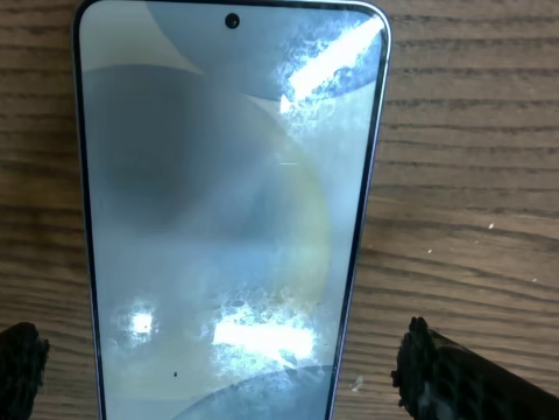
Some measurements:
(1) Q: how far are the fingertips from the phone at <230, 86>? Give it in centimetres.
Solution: Around 6.3 centimetres, I'd say.
